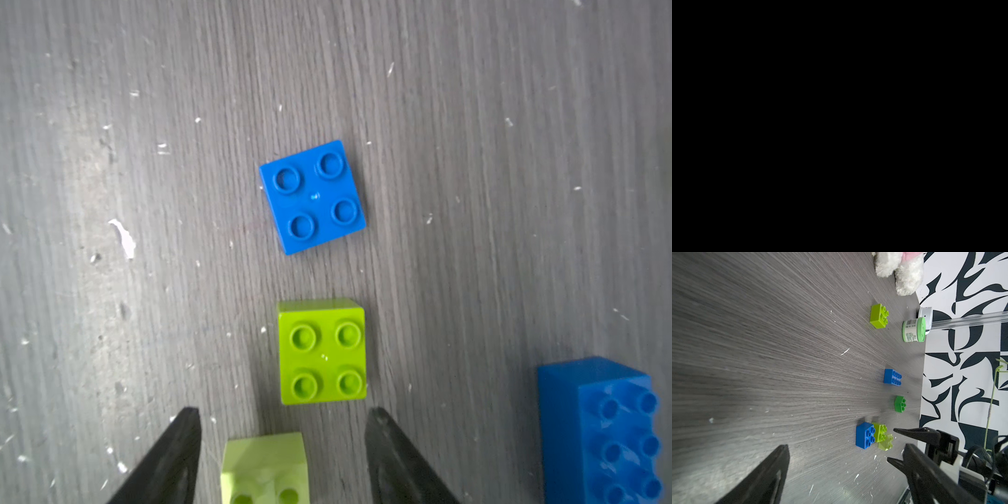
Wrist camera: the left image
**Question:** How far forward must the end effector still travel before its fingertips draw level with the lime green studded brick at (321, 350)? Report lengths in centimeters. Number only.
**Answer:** 2

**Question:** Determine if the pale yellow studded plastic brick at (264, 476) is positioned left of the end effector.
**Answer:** Yes.

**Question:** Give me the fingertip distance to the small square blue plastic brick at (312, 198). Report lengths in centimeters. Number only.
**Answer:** 7

